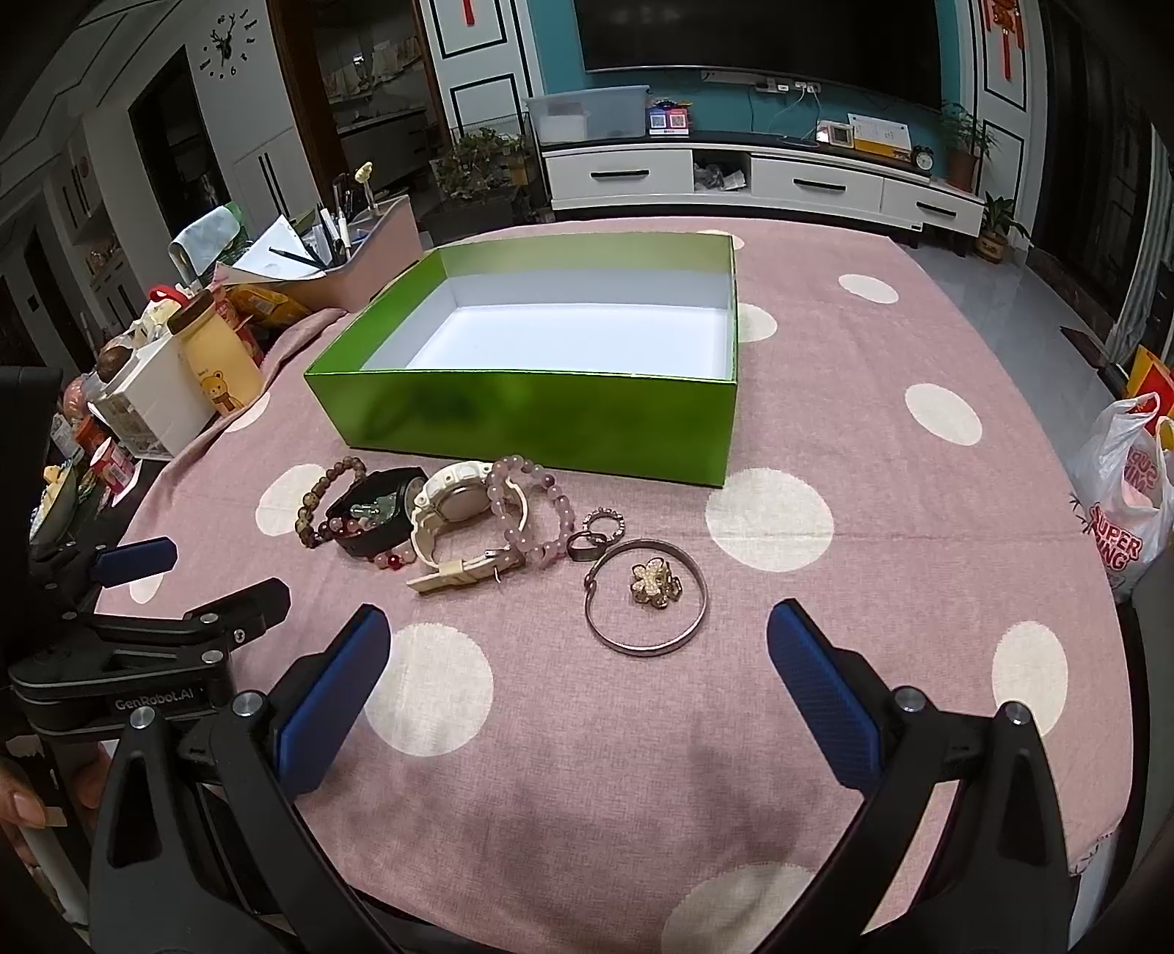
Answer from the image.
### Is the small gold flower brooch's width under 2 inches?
Yep

